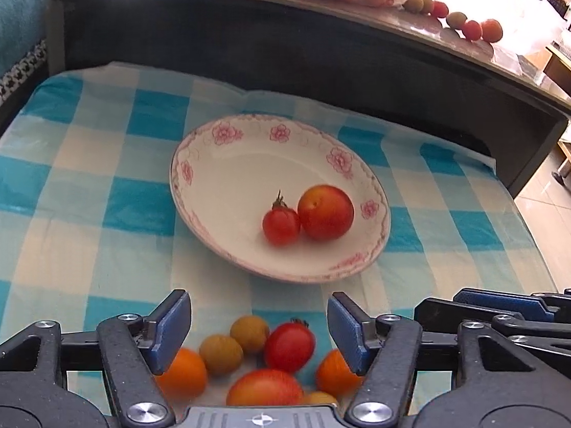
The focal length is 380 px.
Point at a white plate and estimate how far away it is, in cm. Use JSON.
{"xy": [230, 169], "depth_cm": 33.7}
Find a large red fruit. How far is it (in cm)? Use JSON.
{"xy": [323, 208], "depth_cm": 28.8}
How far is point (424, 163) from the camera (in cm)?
43.1
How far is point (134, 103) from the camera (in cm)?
36.3
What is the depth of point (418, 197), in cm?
38.7
